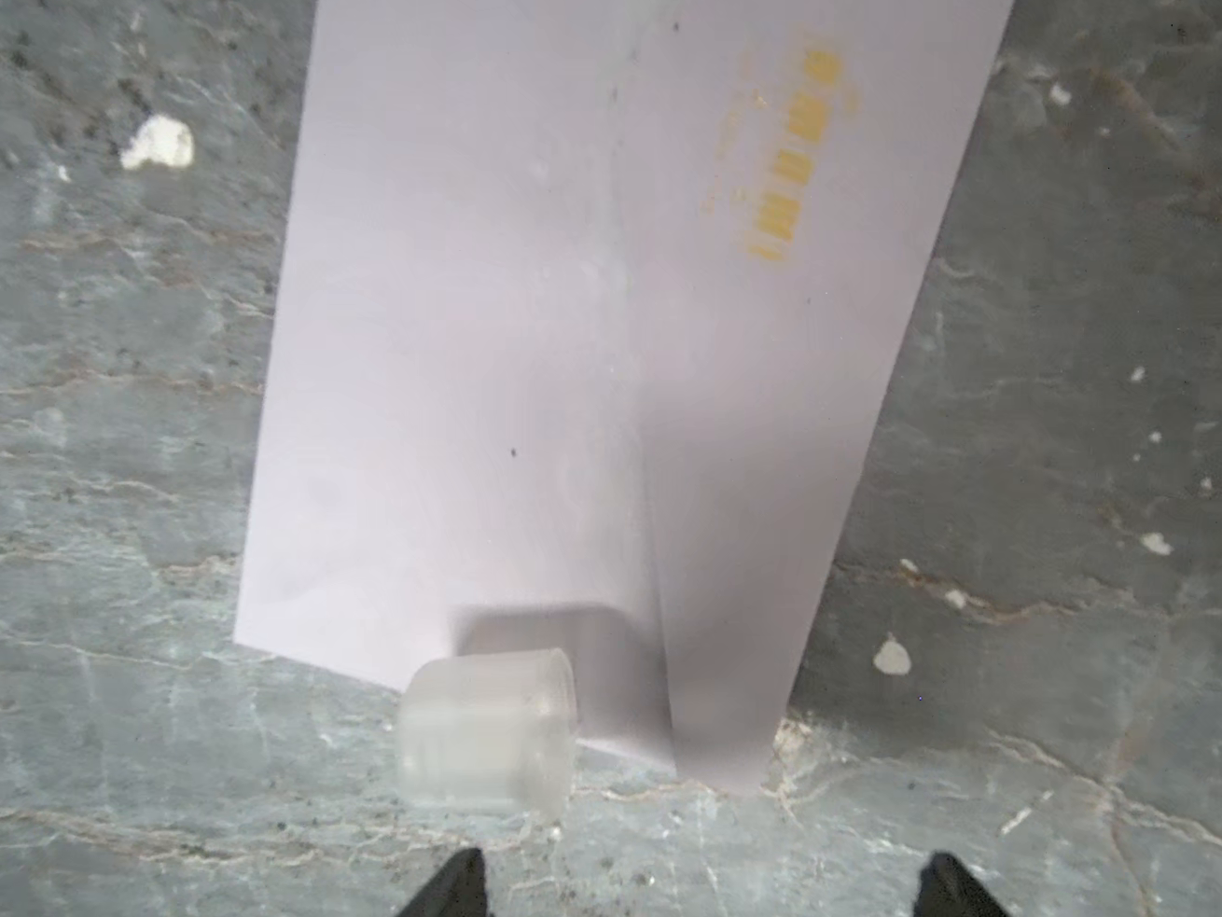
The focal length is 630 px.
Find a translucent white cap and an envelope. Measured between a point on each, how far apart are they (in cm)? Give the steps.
Translucent white cap: at (486, 717), depth ≈ 12.4 cm
Envelope: at (629, 169), depth ≈ 10.7 cm
Gap across the image ≈ 9.8 cm
Depth gap = 12.4 - 10.7 = 1.7 cm
Distance = √(gap across the image² + depth gap²) = √(9.8² + 1.7²) = 9.9 cm
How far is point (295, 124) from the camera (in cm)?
10.8
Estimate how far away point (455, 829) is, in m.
0.135
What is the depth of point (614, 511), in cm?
12.0
